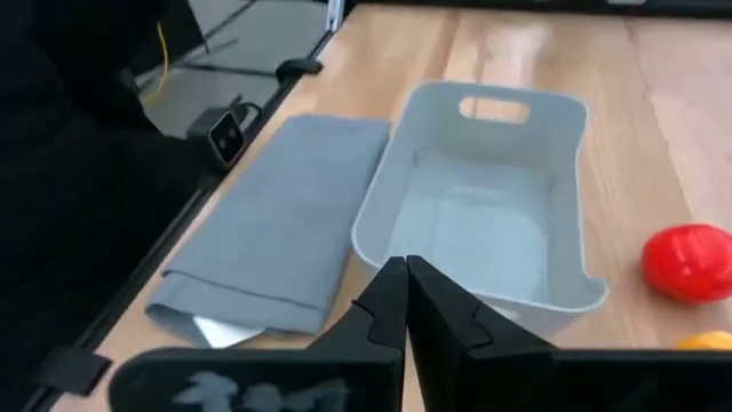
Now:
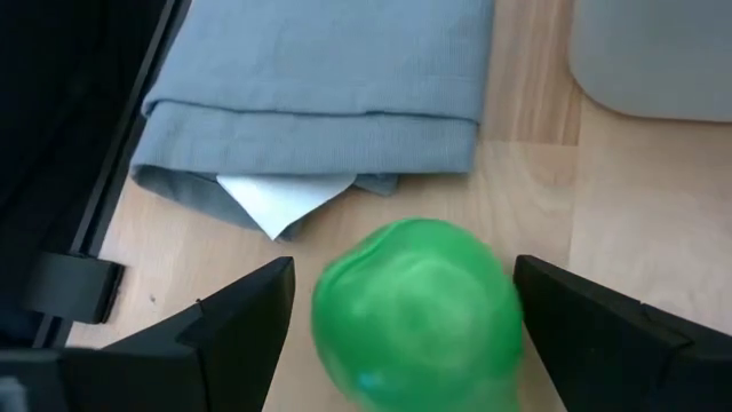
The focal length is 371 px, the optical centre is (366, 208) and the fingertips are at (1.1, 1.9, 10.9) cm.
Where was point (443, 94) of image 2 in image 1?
[313, 295]
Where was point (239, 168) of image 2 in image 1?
[209, 314]
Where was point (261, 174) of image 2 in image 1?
[218, 319]
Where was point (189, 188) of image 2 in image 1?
[173, 319]
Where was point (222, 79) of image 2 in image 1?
[212, 267]
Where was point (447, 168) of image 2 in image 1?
[307, 331]
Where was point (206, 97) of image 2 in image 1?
[202, 275]
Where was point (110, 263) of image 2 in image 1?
[103, 357]
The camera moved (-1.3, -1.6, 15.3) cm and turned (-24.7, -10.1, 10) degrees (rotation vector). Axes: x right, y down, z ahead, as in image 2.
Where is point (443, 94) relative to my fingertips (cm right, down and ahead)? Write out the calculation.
Same point in image 1: (313, 295)
Lens distortion: small
Corrected for the turn = (313, 295) rotated by (24.7, 10.1, -10) degrees = (381, 135)
Parallax in x = 381 − 443 = -62 px
Pixels from centre = 381 − 366 = 15 px
Depth = (focal length × move right − pixels from centre × move ahead) / parallax = (371 × (-1.3) − 15 × 15.3) / (-62) = (-482.3 − 229.5) / (-62) = -711.8 / (-62) = 11.5 cm
Right of the camera = (x − centre x) × depth / focal length = (443 − 366) × 11.5 / 371 = 2.4 cm
Down from the camera = (y − centre y) × depth / focal length = (94 − 208) × 11.5 / 371 = -3.5 cm
Offset = (right, down, depth) − fingertips = (2.4, -3.5, 11.5) − (1.1, 1.9, 10.9) = (1.3, -5.4, 0.6) cm
Between the fingers? no
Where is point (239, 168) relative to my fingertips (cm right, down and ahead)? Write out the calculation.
Same point in image 1: (209, 314)
Lens distortion: small
Corrected for the turn = (209, 314) rotated by (24.7, 10.1, -10) degrees = (292, 168)
Parallax in x = 292 − 239 = 53 px
Pixels from centre = 292 − 366 = -74 px
Depth = (focal length × move right − pixels from centre × move ahead) / parallax = (371 × (-1.3) − (-74) × 15.3) / 53 = (-482.3 − (-1132.2)) / 53 = 649.9 / 53 = 12.3 cm
Right of the camera = (x − centre x) × depth / focal length = (239 − 366) × 12.3 / 371 = -4.2 cm
Down from the camera = (y − centre y) × depth / focal length = (168 − 208) × 12.3 / 371 = -1.3 cm
Offset = (right, down, depth) − fingertips = (-4.2, -1.3, 12.3) − (1.1, 1.9, 10.9) = (-5.3, -3.2, 1.4) cm
Between the fingers? no
